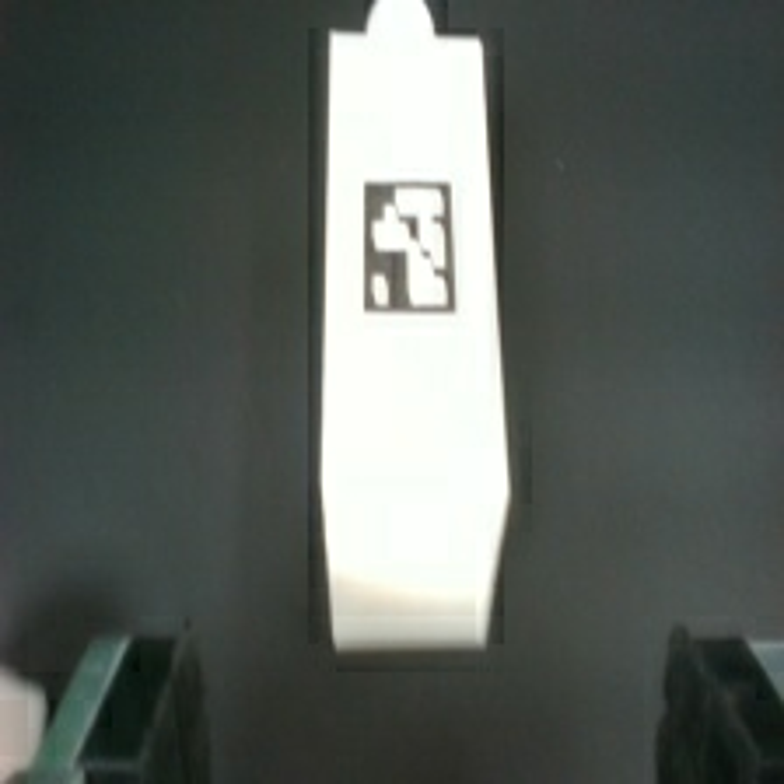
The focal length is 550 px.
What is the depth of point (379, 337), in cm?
10.9
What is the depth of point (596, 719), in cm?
12.4
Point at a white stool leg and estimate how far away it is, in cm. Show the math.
Location: (421, 351)
Opposite edges: (323, 325), (498, 325)
Size in the image = 498 − 323 = 175 px
Actual size ≈ 3.5 cm
Distance from the camera = focal length × actual size / size in the image = 550 × 3.5 / 175 = 11.0 cm
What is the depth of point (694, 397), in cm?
14.5
